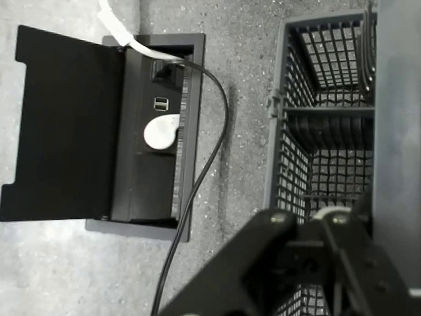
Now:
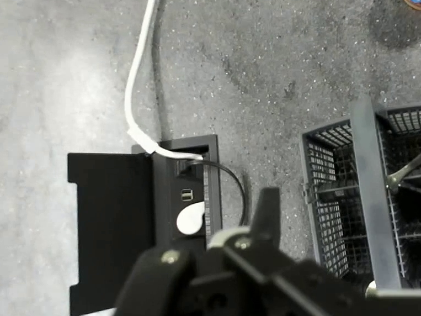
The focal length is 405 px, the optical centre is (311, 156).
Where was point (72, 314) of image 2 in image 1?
[0, 218]
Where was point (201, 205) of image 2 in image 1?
[176, 118]
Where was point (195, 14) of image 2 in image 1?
out of view
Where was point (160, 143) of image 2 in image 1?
[137, 37]
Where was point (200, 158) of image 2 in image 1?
[182, 59]
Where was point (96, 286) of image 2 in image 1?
[39, 193]
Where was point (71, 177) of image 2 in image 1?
[19, 55]
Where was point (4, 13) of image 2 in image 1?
out of view
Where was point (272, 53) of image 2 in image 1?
out of view
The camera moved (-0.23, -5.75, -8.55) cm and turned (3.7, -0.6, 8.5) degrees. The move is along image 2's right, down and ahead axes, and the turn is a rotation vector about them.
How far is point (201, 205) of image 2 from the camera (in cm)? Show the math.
Match in image 1: (176, 118)
Lens distortion: small
With the camera's turn undone = (176, 118) rotated by (-3.7, 0.6, -8.5) degrees = (179, 164)
Disparity in y = 164 - 205 = -41 px
Pixels from centre = 164 - 156 = 8 px
Depth = (focal length * move down - pixels from centre * move ahead) / disparity = (405 * (-5.75) - 8 * (-8.55)) / (-41) = (-2328.75 - (-68.4)) / (-41) = -2260.35 / (-41) = 55.1 cm
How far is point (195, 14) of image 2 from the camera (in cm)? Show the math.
Match in image 1: out of view, so can't triangulate
Depth by eye ≈ 56.2 cm
